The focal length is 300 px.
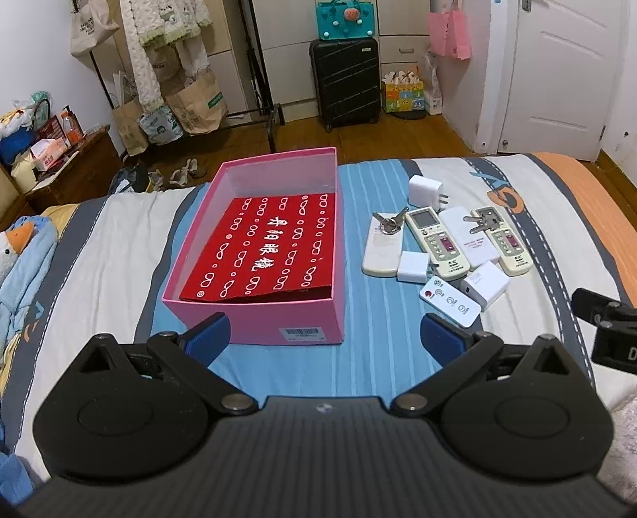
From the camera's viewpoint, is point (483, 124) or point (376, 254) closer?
point (376, 254)

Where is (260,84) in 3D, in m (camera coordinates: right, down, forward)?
(-0.400, -1.066, 1.711)

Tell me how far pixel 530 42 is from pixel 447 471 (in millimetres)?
1575

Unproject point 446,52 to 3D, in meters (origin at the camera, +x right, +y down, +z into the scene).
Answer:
(0.639, -1.000, 1.193)

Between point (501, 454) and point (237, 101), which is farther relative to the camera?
point (237, 101)

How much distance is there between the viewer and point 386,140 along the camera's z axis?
150.1cm

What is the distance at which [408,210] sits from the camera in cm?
49.2

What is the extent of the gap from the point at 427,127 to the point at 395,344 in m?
1.57

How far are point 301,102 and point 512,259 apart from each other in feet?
5.32

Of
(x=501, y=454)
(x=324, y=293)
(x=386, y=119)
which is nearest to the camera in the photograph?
(x=501, y=454)

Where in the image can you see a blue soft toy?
[24,255]

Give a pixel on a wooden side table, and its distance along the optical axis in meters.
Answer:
(85, 171), 0.867 meters

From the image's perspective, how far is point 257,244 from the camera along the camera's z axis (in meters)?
0.43

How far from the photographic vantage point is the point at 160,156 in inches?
66.92

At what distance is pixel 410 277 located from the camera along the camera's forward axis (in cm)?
39.6

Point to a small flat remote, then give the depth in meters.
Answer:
[450,301], 0.369 meters

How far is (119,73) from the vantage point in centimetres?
120.7

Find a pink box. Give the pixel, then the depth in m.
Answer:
(311, 315), 0.301 m

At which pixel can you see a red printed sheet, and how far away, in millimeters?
[271,247], 424 millimeters

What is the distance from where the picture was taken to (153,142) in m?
1.45

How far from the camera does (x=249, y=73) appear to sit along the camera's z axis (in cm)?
163.3

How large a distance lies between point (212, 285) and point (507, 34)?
1457 mm
